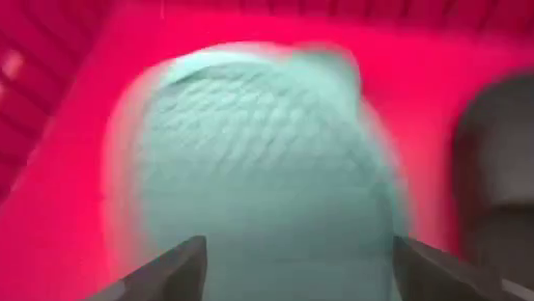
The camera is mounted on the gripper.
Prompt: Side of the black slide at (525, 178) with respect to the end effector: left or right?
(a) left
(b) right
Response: b

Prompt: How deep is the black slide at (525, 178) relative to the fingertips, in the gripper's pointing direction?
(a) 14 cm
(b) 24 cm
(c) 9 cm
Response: c

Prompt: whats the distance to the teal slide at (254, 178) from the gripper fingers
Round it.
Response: 3 cm.

